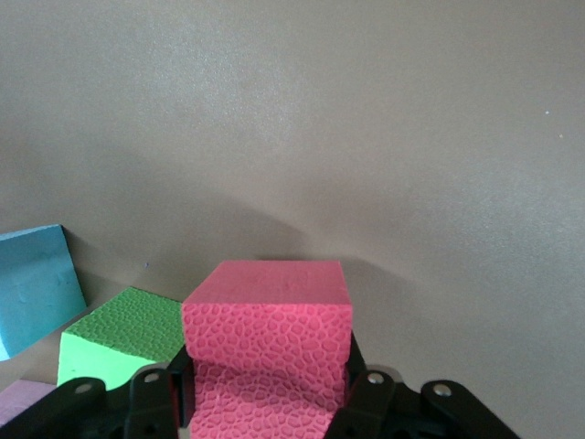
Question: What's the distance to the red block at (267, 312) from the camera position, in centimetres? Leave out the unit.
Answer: 12.5

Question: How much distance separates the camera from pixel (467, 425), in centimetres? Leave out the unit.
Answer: 9.0

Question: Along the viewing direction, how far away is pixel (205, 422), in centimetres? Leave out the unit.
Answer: 13.2

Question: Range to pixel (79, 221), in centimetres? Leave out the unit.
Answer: 22.3

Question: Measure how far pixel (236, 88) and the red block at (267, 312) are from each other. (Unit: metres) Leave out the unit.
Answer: 0.129

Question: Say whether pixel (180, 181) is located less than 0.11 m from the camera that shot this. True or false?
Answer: false

